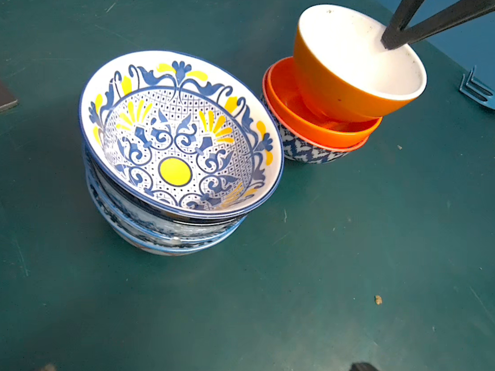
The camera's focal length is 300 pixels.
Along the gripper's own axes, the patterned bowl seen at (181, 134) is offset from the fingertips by two centimetres to the left, three centimetres up and fifteen centimetres forward.
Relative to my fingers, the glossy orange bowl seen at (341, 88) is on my right.
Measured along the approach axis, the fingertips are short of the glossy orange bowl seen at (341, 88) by eighteen centimetres.
